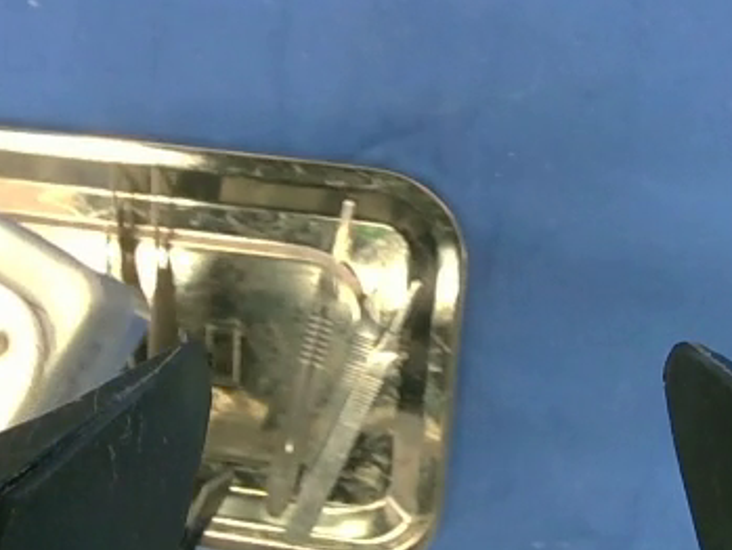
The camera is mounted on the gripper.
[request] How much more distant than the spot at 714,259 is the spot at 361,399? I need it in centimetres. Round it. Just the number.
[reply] 4
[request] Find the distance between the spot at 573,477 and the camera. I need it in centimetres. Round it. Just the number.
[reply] 31
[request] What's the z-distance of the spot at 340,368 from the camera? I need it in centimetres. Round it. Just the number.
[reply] 32
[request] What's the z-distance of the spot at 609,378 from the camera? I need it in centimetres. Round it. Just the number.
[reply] 30
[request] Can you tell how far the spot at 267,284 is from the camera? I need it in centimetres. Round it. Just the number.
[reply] 32
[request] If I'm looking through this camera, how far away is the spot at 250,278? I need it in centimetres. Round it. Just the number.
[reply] 32
